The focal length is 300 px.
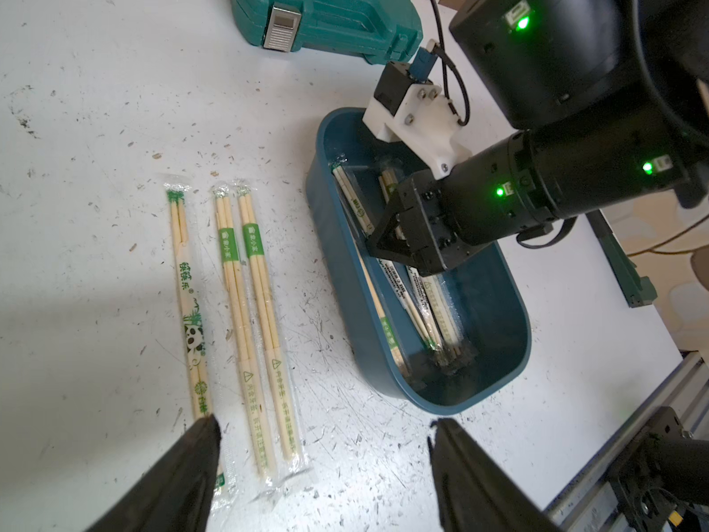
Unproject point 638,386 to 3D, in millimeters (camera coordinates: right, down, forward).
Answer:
(398, 160, 459)

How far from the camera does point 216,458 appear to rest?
0.092 metres

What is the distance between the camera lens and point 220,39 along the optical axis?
30.2cm

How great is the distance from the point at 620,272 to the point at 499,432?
398 millimetres

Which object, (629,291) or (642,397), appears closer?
(642,397)

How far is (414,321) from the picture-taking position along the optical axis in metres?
0.297

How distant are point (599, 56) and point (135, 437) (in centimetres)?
29.9

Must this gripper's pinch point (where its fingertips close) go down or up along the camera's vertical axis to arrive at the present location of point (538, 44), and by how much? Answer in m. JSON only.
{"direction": "up", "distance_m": 0.138}

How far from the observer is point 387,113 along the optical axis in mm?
243

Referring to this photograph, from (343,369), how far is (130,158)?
235 mm

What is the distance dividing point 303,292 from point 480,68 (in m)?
0.187

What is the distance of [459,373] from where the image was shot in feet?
0.937

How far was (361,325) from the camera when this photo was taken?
228mm

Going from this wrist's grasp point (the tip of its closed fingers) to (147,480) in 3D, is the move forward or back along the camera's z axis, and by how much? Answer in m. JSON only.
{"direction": "back", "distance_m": 0.031}

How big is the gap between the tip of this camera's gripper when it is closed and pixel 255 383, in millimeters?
135

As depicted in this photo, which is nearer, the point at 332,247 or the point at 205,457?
the point at 205,457

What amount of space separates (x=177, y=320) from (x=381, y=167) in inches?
9.88

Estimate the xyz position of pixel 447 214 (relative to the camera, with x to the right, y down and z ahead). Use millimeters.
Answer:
(65, -34, 218)

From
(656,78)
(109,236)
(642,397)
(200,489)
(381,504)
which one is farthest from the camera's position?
(642,397)

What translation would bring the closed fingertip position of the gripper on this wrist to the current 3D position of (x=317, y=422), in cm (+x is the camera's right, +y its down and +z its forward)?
(-2.0, 6.3, 13.2)

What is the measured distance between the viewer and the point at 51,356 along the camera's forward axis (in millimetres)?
162

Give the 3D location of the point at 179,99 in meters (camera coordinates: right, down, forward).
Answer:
(-0.161, -0.143, 0.257)

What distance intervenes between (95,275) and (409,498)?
28.2 centimetres

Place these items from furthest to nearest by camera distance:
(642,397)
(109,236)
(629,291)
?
(629,291), (642,397), (109,236)

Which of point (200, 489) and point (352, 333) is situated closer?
point (200, 489)

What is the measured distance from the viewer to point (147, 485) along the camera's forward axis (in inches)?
2.46

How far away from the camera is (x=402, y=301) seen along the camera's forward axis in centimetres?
29.6
